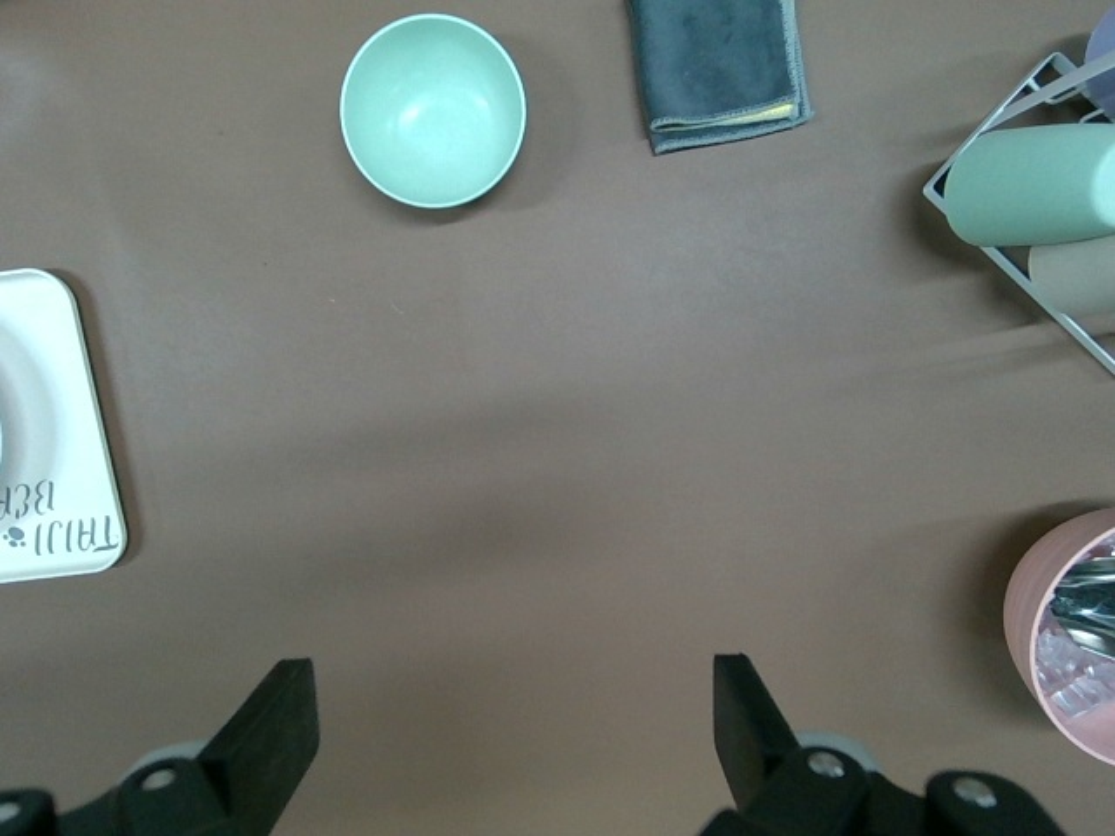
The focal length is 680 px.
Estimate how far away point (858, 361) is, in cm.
54.3
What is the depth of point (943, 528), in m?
0.558
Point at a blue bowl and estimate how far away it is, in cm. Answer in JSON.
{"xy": [431, 91], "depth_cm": 51.8}
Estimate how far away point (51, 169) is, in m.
0.554
